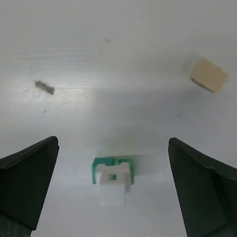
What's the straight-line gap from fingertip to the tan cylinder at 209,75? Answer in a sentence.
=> The Euclidean distance from the gripper fingertips to the tan cylinder at 209,75 is 187 millimetres.
